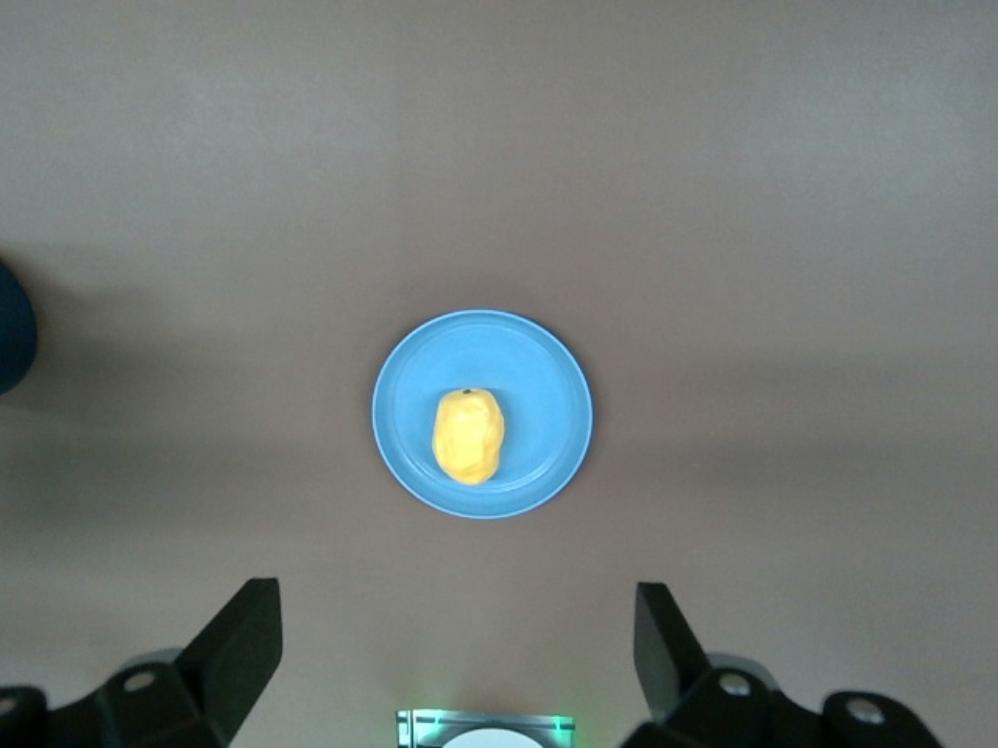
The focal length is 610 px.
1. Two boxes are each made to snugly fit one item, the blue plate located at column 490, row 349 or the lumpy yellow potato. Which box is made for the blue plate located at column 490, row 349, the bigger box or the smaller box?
the bigger box
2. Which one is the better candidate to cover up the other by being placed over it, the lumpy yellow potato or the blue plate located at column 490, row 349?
the blue plate
